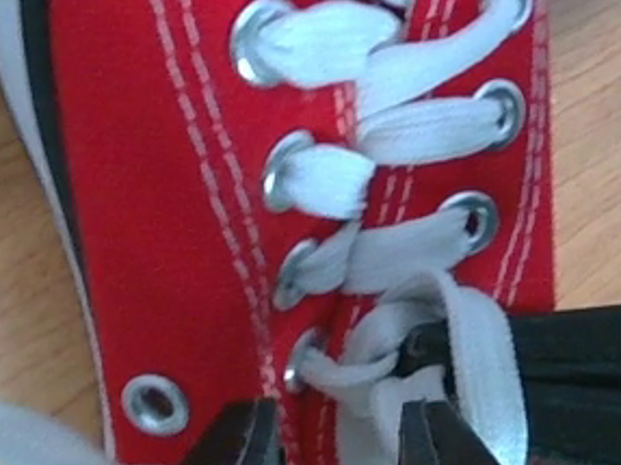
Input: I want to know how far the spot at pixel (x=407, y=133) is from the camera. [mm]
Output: 108
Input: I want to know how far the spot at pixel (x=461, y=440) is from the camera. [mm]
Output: 81
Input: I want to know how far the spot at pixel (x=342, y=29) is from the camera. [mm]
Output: 94
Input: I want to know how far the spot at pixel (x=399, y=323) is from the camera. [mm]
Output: 111
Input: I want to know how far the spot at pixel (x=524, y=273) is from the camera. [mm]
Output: 122
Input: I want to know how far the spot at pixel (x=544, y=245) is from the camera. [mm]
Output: 125
